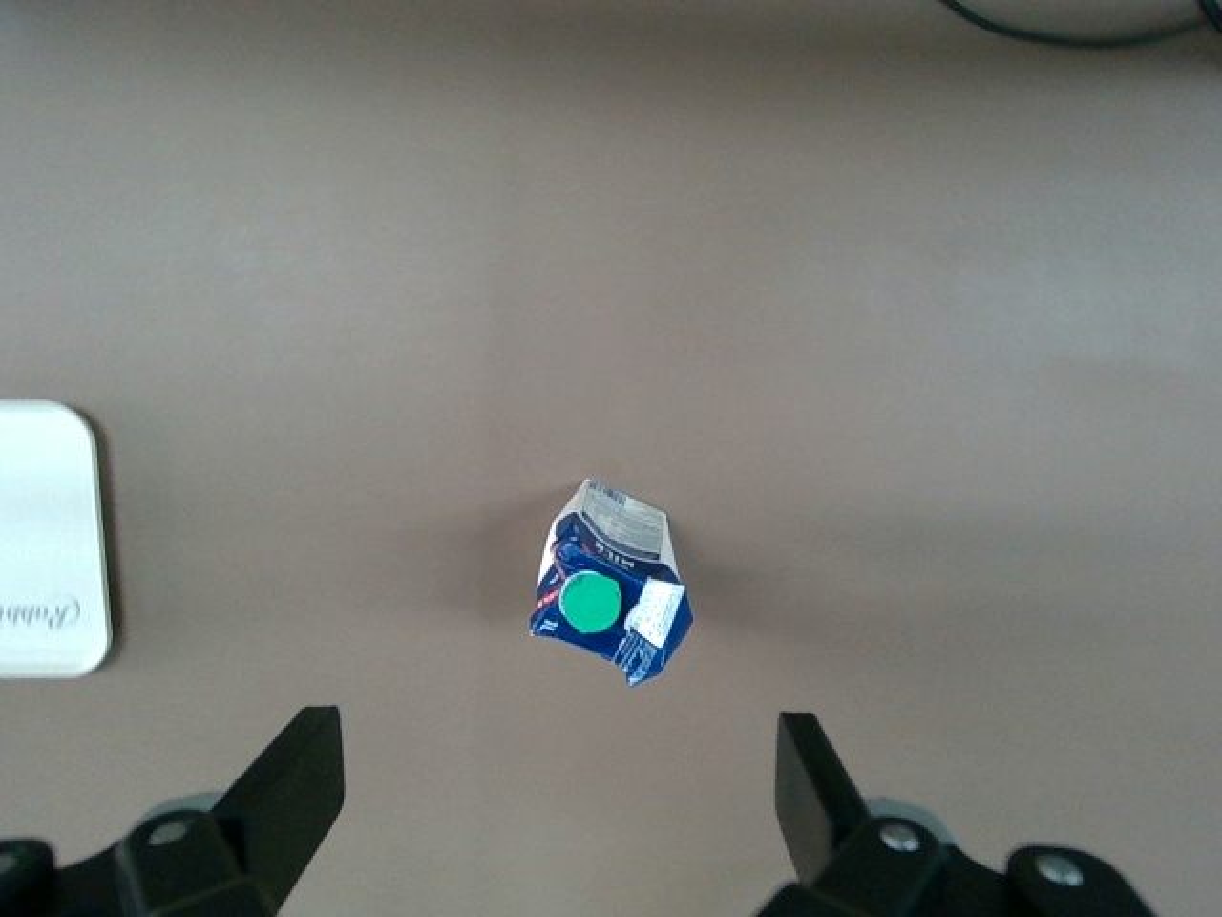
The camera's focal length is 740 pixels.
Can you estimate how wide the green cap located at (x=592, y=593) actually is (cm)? 3.2 cm
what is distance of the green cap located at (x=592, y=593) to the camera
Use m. 0.402 m
